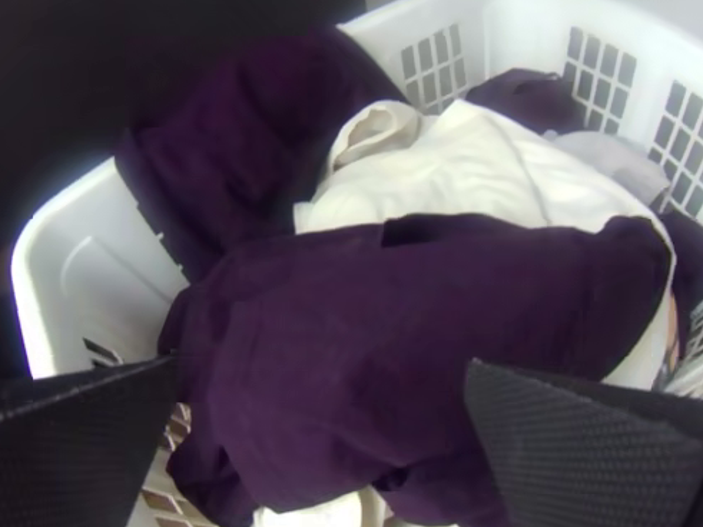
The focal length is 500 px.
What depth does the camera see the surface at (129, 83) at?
About 79 cm.
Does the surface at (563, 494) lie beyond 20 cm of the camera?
No.
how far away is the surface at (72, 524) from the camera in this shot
About 6 cm.
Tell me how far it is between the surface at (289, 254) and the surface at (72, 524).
About 26 cm.
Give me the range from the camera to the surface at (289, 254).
About 32 cm.
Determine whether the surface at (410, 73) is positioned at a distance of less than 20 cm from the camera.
No.
